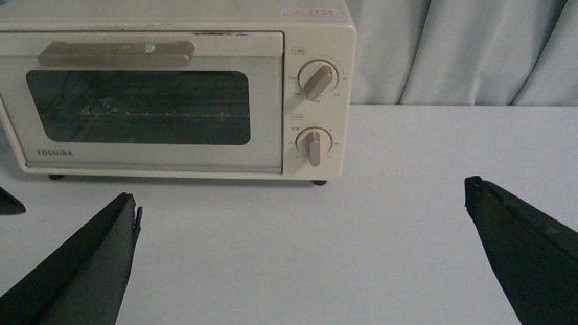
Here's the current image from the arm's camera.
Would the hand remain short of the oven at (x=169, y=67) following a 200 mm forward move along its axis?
yes

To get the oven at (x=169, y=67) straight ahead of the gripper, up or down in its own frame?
It's down.

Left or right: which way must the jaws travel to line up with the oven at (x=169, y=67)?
The answer is left.

